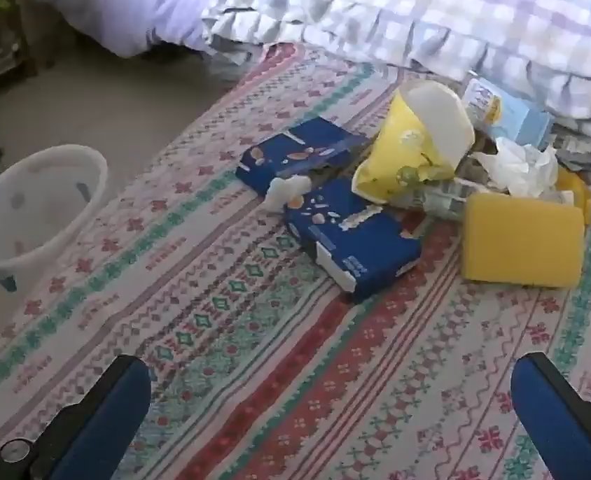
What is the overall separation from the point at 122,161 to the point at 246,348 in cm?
82.5

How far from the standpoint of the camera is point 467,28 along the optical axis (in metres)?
0.394

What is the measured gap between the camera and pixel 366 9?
46.1 cm

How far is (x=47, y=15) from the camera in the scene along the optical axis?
1.431 meters

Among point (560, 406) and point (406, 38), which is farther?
point (406, 38)

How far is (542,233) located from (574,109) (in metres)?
0.207

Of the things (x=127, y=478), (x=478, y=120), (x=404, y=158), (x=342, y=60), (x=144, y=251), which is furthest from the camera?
(x=342, y=60)

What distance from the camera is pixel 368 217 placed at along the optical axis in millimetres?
304

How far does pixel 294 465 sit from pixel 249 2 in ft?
1.882

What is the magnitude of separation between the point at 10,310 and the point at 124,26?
79.1cm

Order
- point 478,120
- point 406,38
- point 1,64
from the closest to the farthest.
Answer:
point 478,120 < point 406,38 < point 1,64

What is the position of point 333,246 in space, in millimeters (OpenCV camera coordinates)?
(25, 4, 287)

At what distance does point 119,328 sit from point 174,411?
0.074 m

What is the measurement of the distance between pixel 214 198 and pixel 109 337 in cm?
15.0

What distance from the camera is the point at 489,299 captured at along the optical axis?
27.6 centimetres

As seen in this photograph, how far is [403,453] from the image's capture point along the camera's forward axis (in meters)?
0.211

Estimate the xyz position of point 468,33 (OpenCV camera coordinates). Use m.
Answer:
(0.180, -0.220, 0.393)

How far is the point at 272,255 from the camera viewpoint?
1.034 ft

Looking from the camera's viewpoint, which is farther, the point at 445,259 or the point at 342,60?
the point at 342,60

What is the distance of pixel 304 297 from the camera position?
0.949 ft

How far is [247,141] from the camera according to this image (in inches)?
16.52

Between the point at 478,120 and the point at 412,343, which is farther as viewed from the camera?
the point at 478,120

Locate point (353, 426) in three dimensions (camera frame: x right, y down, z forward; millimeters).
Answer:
(31, 105, 226)
